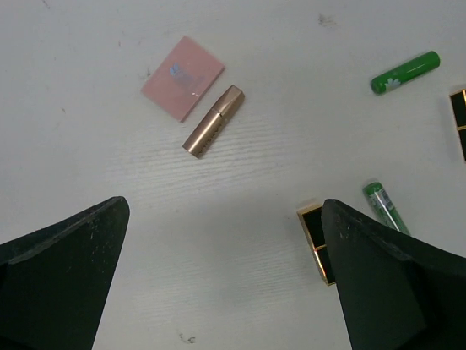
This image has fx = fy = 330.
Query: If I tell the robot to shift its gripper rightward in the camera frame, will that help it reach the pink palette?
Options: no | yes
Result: no
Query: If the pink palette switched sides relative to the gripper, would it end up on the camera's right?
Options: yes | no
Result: yes
